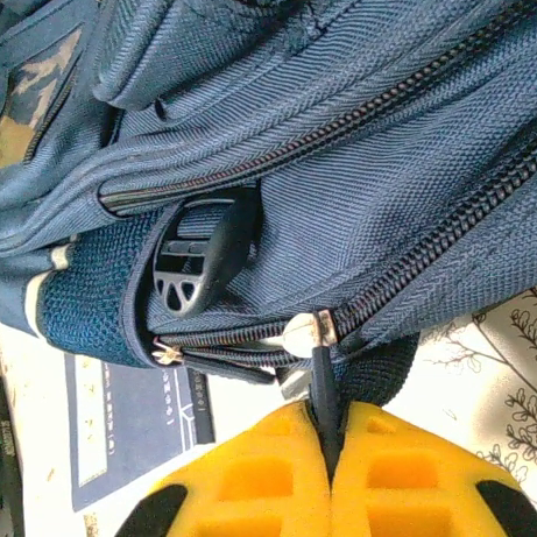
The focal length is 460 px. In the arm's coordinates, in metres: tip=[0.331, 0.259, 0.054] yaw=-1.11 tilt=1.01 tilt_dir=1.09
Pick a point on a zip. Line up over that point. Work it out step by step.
Zip: at (463, 219)
Spot straight below the gripper: (436, 422)
Gap right in the image ≈ 0.032 m
Gap up in the image ≈ 0.038 m
Image right, in the arm's axes = (cos(yaw), sin(yaw)) = (cos(-1.11), sin(-1.11)) = (0.445, -0.896)
Image up, in the arm's axes = (-sin(yaw), cos(yaw)) = (0.896, 0.445)
Move = gap right * image right + gap up * image up = 0.032 * (0.445, -0.896) + 0.038 * (0.896, 0.445) = (0.048, -0.012) m
Goal = tip + move = (0.331, 0.259) + (0.048, -0.012) = (0.379, 0.247) m
Length of the move = sqrt(0.048^2 + (-0.012)^2) = 0.049 m
Already lined up (within 0.02 m)? 0.049 >= 0.02, so no
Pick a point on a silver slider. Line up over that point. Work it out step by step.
Silver slider: at (308, 331)
Spot straight below the gripper: (436, 422)
Gap right in the image ≈ -0.002 m
Gap up in the image ≈ 0.020 m
Image right, in the arm's axes = (cos(yaw), sin(yaw)) = (cos(-1.11), sin(-1.11)) = (0.445, -0.896)
Image up, in the arm's axes = (-sin(yaw), cos(yaw)) = (0.896, 0.445)
Move = gap right * image right + gap up * image up = -0.002 * (0.445, -0.896) + 0.020 * (0.896, 0.445) = (0.017, 0.011) m
Goal = tip + move = (0.331, 0.259) + (0.017, 0.011) = (0.348, 0.270) m
Length of the move = sqrt(0.017^2 + 0.011^2) = 0.02025 m
Already lined up (within 0.02 m)? 0.02025 >= 0.02, so no
